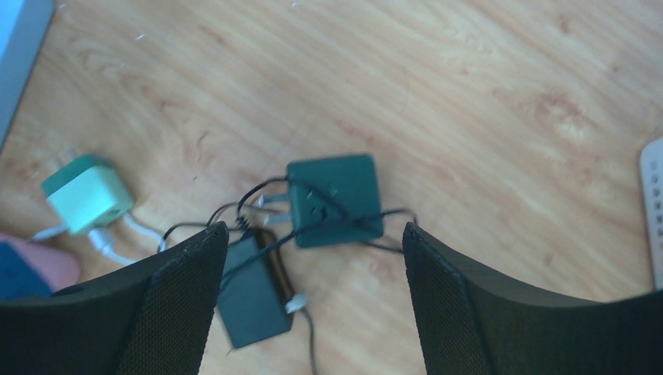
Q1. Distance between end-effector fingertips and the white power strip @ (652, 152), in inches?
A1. About 11.2 inches straight-line.

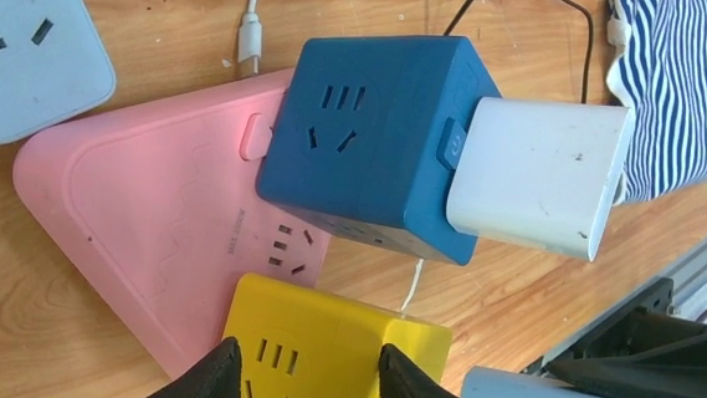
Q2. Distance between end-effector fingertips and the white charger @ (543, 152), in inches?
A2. About 3.4 inches straight-line.

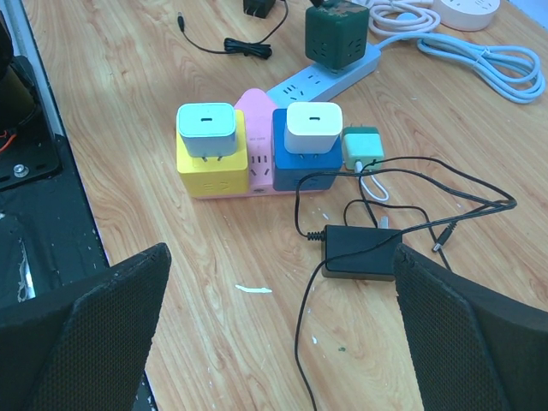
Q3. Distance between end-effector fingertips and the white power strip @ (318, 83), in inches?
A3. About 13.5 inches straight-line.

